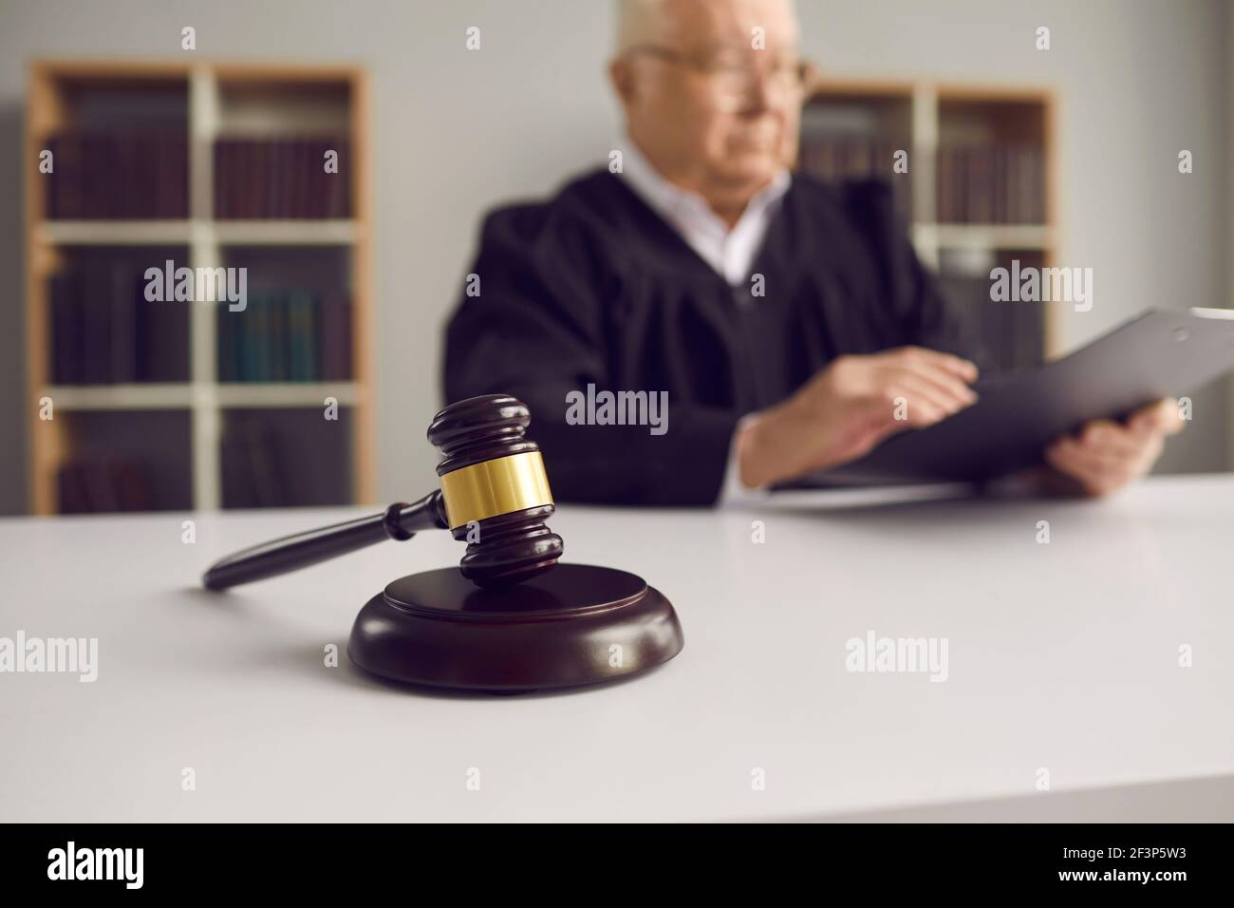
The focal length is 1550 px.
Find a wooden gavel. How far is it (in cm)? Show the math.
Pixel: (461, 505)
Edge pixels: (202, 582), (543, 473)
Span in pixels = √((543 - 202)² + (582 - 473)²) = 358 px
True span ≈ 20.3 cm
Distance = focal length × true span / span in pixels = 1550 × 20.3 / 358 = 87.9 cm
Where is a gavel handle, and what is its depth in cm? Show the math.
Pixel: (327, 542)
Edge pixels: (201, 579), (443, 508)
Span in pixels = √((443 - 201)² + (579 - 508)²) = 252 px
True span ≈ 15.4 cm
Distance = focal length × true span / span in pixels = 1550 × 15.4 / 252 = 94.7 cm
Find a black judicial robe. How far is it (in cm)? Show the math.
Pixel: (678, 327)
Edge pixels: (444, 367), (933, 282)
Span in pixels = √((933 - 444)² + (367 - 282)²) = 496 px
True span ≈ 53.7 cm
Distance = focal length × true span / span in pixels = 1550 × 53.7 / 496 = 167.8 cm
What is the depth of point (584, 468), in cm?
134.6
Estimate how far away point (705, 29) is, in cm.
167.6
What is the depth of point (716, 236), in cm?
175.8
